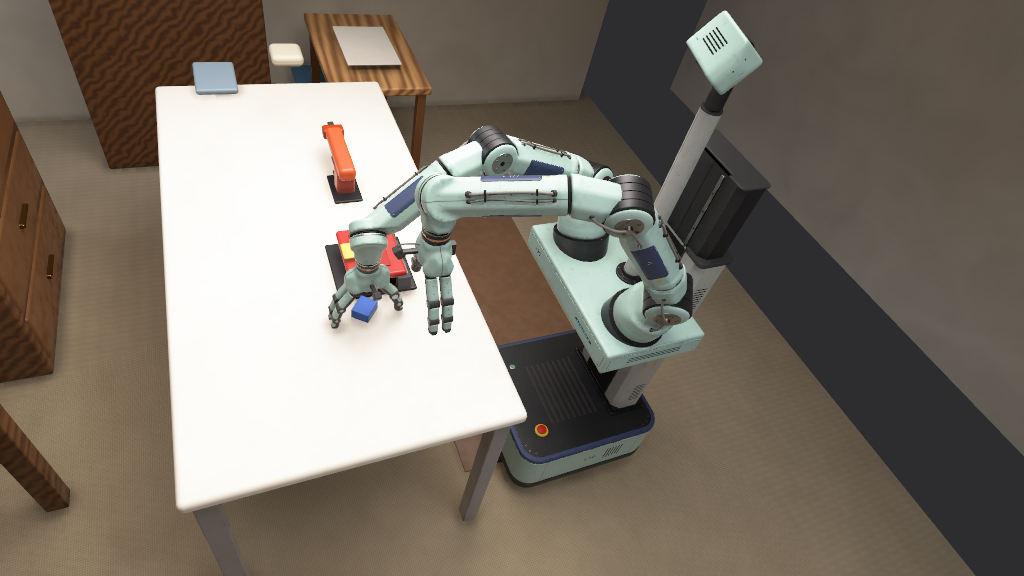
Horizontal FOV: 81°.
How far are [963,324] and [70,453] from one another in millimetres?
3763

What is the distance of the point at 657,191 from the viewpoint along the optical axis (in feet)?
11.791

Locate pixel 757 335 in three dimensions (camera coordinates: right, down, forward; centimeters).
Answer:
(120.5, 23.3, 293.5)

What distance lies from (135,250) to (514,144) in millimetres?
1979

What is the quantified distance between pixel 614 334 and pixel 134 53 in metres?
2.343

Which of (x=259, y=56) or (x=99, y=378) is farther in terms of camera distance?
(x=259, y=56)

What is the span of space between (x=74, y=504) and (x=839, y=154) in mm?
3797

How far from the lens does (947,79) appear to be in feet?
9.154

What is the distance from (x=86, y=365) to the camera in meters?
2.160

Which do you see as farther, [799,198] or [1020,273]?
[799,198]

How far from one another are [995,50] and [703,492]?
90.35 inches

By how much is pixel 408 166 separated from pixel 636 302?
1.001 metres

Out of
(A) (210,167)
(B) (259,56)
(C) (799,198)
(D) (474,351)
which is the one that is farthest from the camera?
(C) (799,198)

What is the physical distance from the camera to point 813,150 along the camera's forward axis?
11.465 feet

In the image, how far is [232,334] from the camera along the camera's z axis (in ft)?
4.940

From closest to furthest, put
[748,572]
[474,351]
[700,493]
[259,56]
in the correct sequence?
[474,351] < [748,572] < [700,493] < [259,56]

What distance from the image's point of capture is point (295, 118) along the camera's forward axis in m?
2.154

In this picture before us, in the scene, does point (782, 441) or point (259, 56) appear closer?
point (782, 441)

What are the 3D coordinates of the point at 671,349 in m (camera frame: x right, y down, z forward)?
(0.439, 0.169, 1.647)

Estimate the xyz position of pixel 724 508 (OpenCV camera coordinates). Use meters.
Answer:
(0.808, 0.839, 2.273)

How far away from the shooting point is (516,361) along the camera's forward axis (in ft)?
7.290

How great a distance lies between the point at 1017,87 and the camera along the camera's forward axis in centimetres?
254.9

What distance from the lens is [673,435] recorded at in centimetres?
244.9
